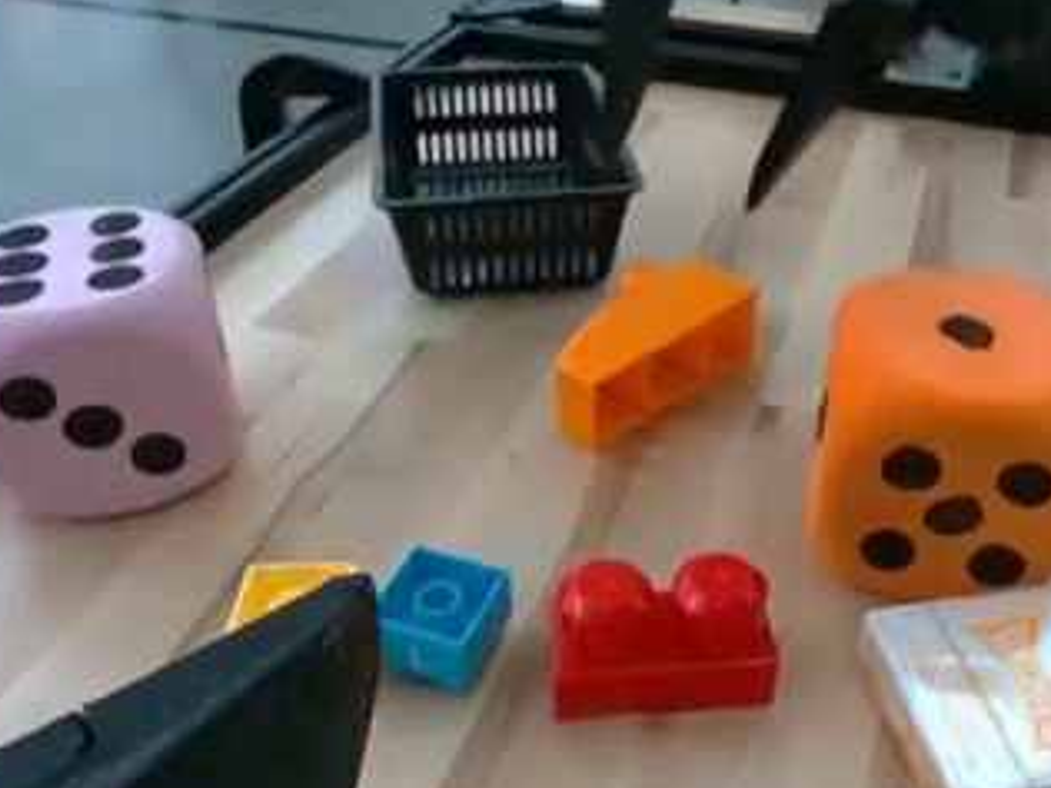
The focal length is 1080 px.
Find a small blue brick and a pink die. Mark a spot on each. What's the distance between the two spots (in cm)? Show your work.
Small blue brick: at (447, 590), depth ~ 31.5 cm
Pink die: at (78, 324), depth ~ 32.2 cm
Gap across the image ~ 13.7 cm
Depth gap = 32.2 - 31.5 = 0.7 cm
Distance = sqrt(gap across the image**2 + depth gap**2) = sqrt(13.7**2 + 0.7**2) = 13.7 cm
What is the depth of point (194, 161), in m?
2.591
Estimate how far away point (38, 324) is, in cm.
31.9
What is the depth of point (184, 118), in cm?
277.8
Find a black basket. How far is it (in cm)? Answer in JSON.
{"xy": [520, 231], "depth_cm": 46.2}
